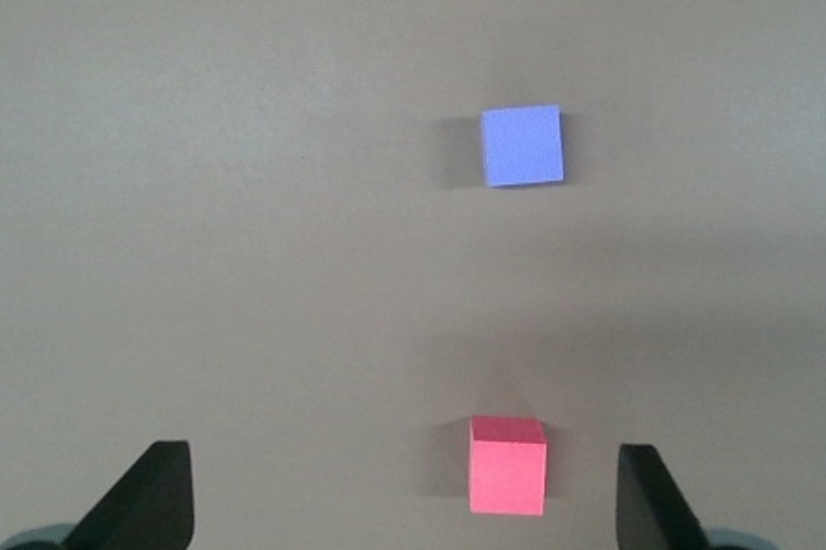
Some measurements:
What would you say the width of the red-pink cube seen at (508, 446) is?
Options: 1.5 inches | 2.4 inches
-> 2.4 inches
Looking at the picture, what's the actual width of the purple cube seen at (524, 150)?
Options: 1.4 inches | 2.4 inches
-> 2.4 inches
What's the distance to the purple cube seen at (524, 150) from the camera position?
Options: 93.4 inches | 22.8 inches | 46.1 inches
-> 22.8 inches
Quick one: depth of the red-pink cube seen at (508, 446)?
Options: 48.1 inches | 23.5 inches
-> 23.5 inches
